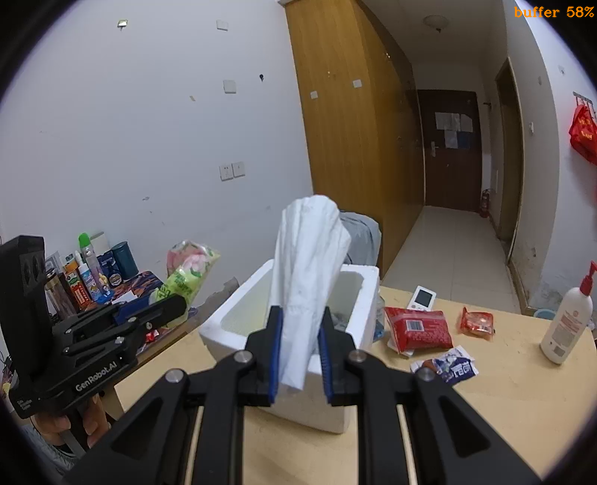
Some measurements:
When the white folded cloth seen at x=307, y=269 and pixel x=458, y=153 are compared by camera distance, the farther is pixel x=458, y=153.
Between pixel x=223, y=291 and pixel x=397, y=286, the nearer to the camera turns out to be pixel x=223, y=291.
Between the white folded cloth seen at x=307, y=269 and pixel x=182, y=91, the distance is 1.2 metres.
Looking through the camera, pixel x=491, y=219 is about 2.4 metres away.
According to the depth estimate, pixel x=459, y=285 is 1.5 metres from the camera.
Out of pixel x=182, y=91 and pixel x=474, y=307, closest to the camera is pixel x=474, y=307.
